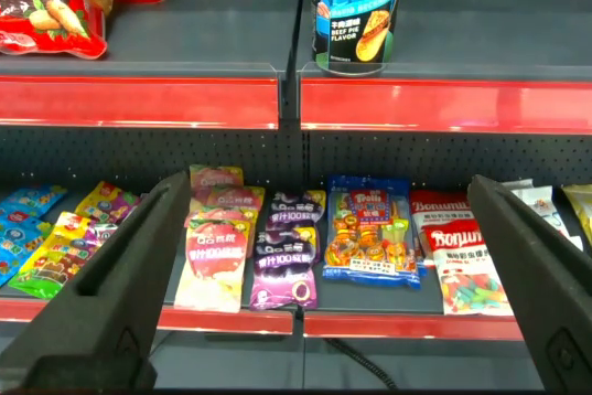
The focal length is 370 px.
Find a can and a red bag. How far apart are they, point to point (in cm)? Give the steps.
Can: pixel (353, 20), depth ≈ 25.7 cm
Red bag: pixel (17, 25), depth ≈ 31.0 cm
Gap across the image ≈ 27.9 cm
Depth gap = 31.0 - 25.7 = 5.3 cm
Straight-line distance = sqrt(gap across the image^2 + depth gap^2) = sqrt(27.9^2 + 5.3^2) = 28.4 cm
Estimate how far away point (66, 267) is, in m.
0.64
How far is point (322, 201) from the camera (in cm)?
72.0
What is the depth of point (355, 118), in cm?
29.1
